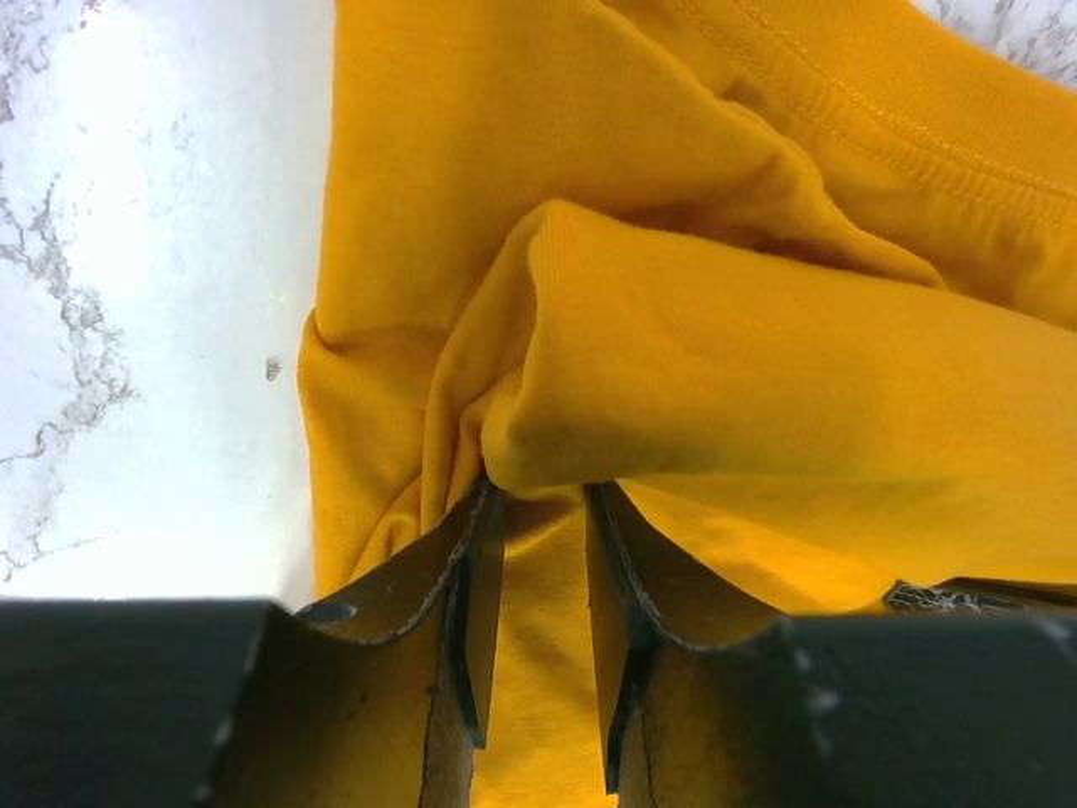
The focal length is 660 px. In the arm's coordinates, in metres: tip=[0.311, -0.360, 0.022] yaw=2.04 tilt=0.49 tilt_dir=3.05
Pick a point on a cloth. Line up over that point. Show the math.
Cloth: at (731, 260)
Going straight down, the gripper lands at: (540, 489)
Error right in the picture ≈ 0.040 m
Error up in the picture ≈ 0.050 m
Picture right, in the arm's axes = (cos(yaw), sin(yaw)) = (cos(2.04), sin(2.04)) = (-0.452, 0.892)
Picture up, in the arm's axes = (-sin(yaw), cos(yaw)) = (-0.892, -0.452)
Move = error right * picture right + error up * picture up = 0.040 * (-0.452, 0.892) + 0.050 * (-0.892, -0.452) = (-0.063, 0.013) m
Target = tip + move = (0.311, -0.360) + (-0.063, 0.013) = (0.248, -0.347) m
Length of the move = sqrt((-0.063)^2 + 0.013^2) = 0.064 m
Lined up before the move (within 0.02 m)? 0.064 >= 0.02, so no
